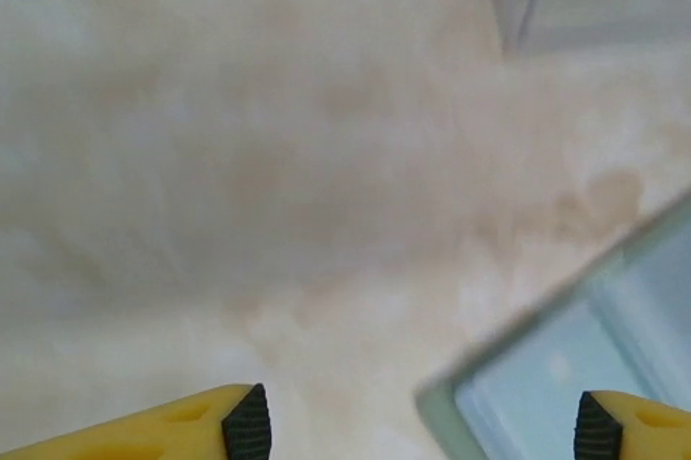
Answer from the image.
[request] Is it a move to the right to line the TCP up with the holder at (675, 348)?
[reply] Yes
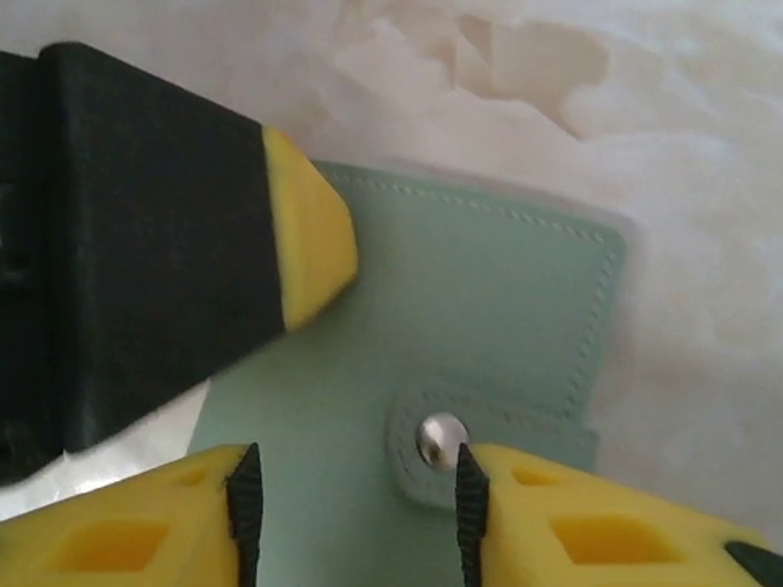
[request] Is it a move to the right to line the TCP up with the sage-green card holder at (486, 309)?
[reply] Yes
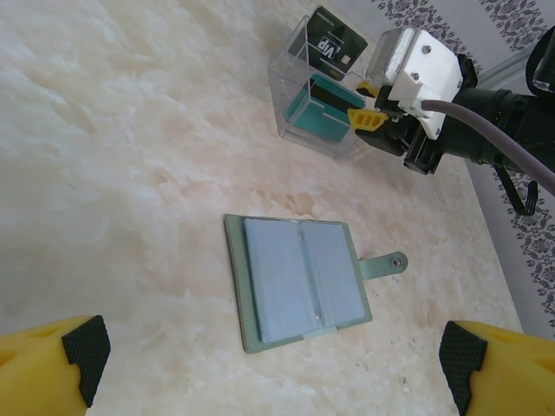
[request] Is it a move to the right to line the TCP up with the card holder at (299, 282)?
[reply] Yes
